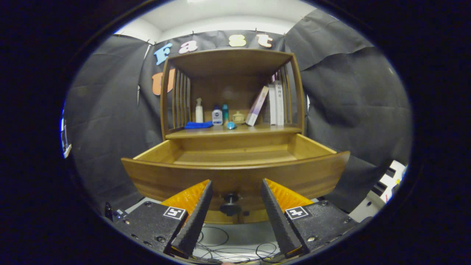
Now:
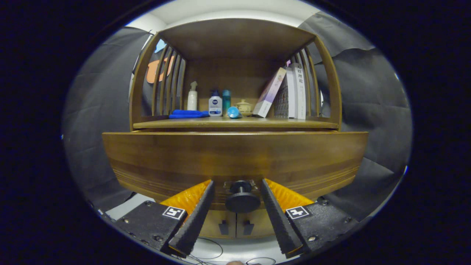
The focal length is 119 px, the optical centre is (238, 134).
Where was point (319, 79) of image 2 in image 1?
[305, 85]
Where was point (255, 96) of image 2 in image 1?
[247, 107]
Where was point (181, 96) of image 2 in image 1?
[190, 110]
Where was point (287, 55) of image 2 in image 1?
[272, 71]
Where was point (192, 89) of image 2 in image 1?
[198, 104]
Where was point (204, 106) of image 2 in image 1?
[208, 117]
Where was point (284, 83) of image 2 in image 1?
[267, 98]
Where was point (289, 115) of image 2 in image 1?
[271, 122]
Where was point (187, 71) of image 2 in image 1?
[192, 88]
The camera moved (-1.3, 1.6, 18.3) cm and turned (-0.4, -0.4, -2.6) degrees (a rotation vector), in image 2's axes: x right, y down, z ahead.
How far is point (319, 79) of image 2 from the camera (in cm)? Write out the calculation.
Same point in image 1: (305, 85)
Lens distortion: too large to triangulate
Estimated depth ≈ 73.2 cm
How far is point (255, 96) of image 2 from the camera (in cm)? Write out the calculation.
Same point in image 1: (247, 107)
Lens distortion: too large to triangulate
Estimated depth ≈ 54.4 cm
